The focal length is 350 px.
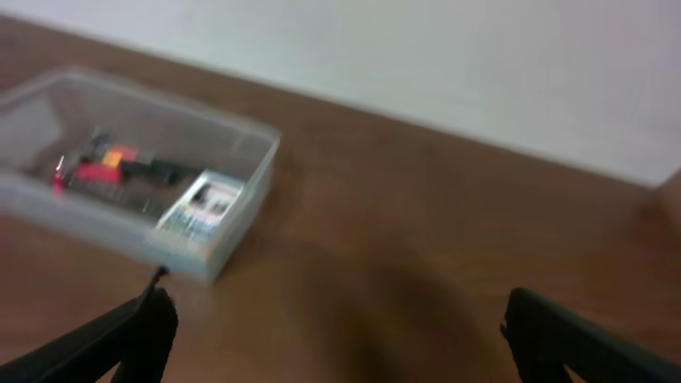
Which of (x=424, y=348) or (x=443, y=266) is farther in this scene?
(x=443, y=266)

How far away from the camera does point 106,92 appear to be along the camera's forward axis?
0.452m

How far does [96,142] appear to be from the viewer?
0.503 meters

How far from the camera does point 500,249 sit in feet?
1.626

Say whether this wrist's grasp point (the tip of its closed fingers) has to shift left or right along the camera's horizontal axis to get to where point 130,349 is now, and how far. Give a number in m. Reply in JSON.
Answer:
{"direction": "left", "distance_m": 0.046}

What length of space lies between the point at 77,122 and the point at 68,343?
0.560 meters

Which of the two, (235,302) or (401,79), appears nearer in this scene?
(235,302)

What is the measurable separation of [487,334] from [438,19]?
18.91 inches

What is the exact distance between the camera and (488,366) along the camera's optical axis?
375mm

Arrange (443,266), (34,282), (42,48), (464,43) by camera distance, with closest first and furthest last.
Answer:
(34,282)
(443,266)
(464,43)
(42,48)

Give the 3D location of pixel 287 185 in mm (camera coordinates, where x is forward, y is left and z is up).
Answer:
(513, 73, 7)

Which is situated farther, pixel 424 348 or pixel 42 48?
pixel 42 48

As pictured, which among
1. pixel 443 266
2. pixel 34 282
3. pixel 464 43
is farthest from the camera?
pixel 464 43

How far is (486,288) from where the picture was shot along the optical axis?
1.460 ft

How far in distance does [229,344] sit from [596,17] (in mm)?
677

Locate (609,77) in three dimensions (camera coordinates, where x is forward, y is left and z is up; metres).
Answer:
(0.573, -0.456, 0.189)

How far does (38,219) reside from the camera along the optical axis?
15.95 inches

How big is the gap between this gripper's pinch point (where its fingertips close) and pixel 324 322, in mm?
307

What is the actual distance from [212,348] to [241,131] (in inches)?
10.16

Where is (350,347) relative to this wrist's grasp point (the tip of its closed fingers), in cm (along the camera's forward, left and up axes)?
(27.1, -1.4, -13.3)

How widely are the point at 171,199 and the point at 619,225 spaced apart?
0.710m

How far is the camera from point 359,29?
59.9 centimetres

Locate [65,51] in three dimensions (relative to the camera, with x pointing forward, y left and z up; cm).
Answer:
(65.1, 51.8, 26.4)

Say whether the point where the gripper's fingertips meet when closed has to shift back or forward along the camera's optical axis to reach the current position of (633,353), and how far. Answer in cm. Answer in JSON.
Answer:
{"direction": "back", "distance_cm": 3.4}

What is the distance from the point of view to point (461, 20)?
0.561 metres

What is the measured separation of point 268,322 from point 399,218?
235mm

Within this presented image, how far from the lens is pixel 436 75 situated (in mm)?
631
